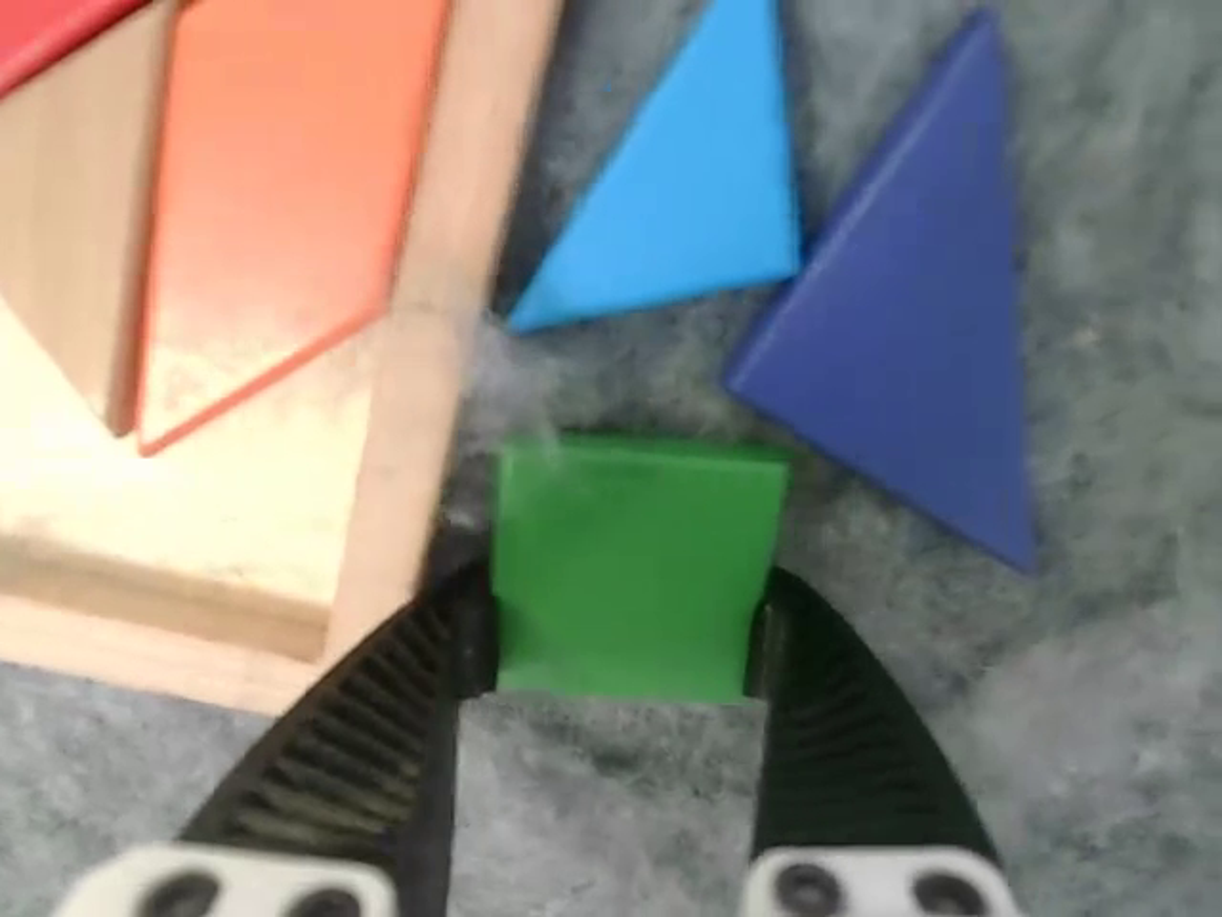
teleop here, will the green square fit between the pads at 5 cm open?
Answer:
Yes.
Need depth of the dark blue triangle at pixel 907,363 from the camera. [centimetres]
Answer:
10.0
